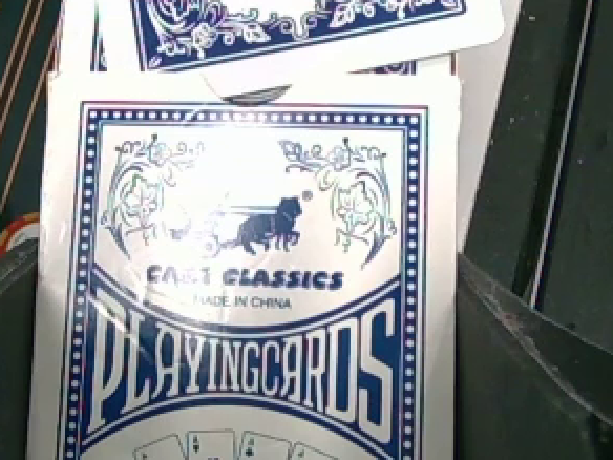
Figure out the depth difference between point (517,288) and the closer point (206,234)
Use centimetres.
=> 27.5 cm
Figure out the depth difference between point (471,242) and the closer point (225,55)
Use centimetres.
=> 27.5 cm
Report the point-to-point distance between point (471,242) and point (106,341). Use centimetres.
=> 29.8 cm
What distance separates point (106,341) from the camera, in centimetres?
=> 12.6 cm
depth from camera for point (420,187)
Use centimetres.
=> 12.6 cm
At what distance from the camera does point (162,280) appear, in centimetres?
=> 12.7 cm
